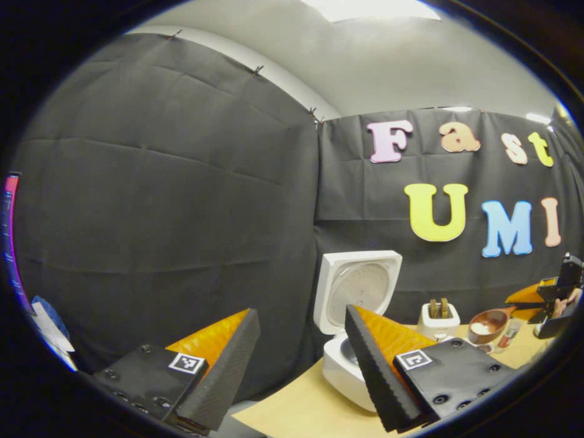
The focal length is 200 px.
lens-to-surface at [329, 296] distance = 43.3 cm.
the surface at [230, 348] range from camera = 8.6 cm.
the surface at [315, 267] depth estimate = 120.0 cm.
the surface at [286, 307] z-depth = 97.8 cm.
